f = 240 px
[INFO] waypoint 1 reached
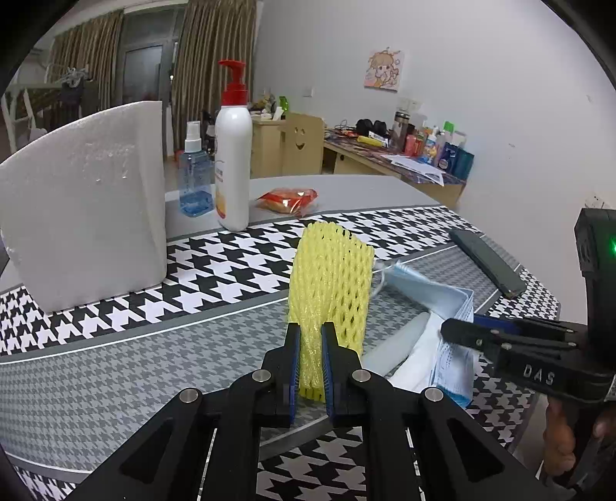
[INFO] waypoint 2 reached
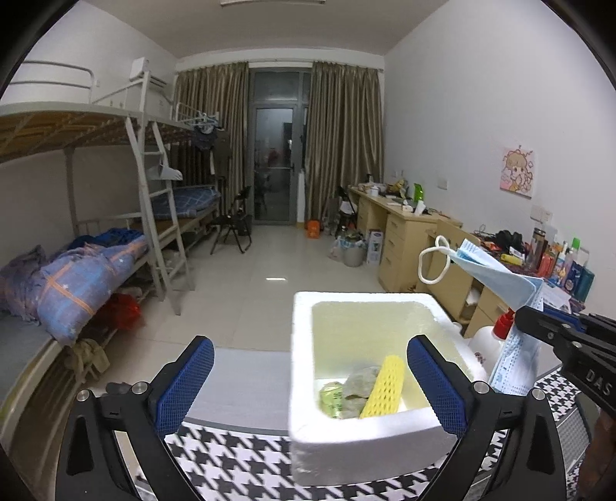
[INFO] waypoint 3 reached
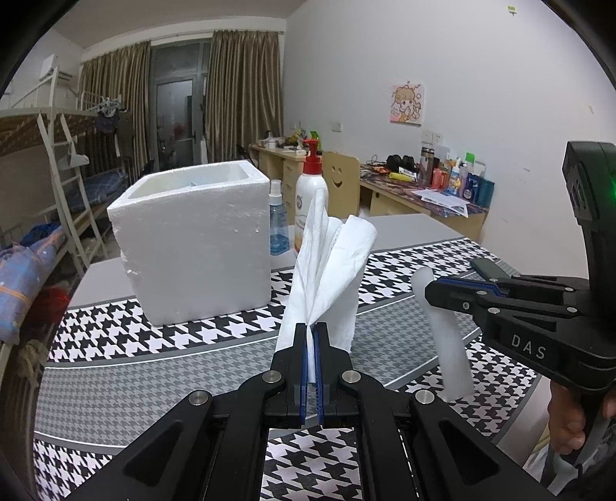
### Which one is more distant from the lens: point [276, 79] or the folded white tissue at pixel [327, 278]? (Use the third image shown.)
Point [276, 79], it's more distant.

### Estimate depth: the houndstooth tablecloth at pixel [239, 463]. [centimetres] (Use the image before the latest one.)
20.4 cm.

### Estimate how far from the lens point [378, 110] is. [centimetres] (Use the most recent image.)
Around 148.5 cm.

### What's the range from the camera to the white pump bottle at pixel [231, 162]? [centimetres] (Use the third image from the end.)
Depth: 21.6 cm.

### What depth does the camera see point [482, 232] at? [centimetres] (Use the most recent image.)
Close to 103.9 cm.

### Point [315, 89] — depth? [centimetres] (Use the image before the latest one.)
Around 274.7 cm.

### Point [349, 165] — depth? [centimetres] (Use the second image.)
327.4 cm.

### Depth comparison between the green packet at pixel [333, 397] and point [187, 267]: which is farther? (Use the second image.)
Probably point [187, 267].

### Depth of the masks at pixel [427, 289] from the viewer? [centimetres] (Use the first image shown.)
Estimated at 19.0 cm.

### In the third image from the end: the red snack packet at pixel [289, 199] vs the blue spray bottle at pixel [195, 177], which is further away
Farther: the red snack packet

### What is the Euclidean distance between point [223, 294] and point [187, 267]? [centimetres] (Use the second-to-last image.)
Looks like 39.3 cm.

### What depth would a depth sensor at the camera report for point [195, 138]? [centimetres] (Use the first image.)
The camera is 23.6 cm from point [195, 138].

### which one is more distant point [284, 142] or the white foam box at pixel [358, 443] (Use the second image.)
It would be point [284, 142].

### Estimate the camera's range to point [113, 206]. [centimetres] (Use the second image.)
Roughly 190.7 cm from the viewpoint.

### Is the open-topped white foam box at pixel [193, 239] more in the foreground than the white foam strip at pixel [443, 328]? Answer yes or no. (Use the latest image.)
No

